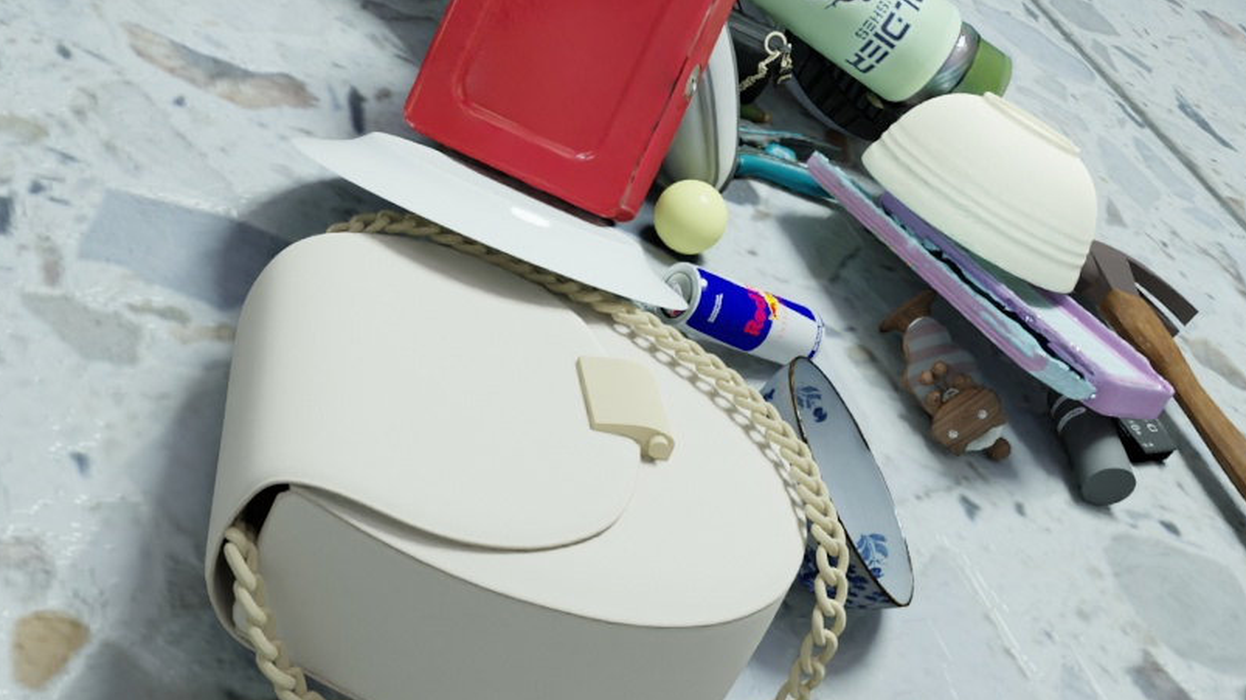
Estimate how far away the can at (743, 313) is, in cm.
71.2
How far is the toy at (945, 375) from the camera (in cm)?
76.7
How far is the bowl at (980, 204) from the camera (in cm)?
86.6
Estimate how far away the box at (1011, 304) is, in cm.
81.9
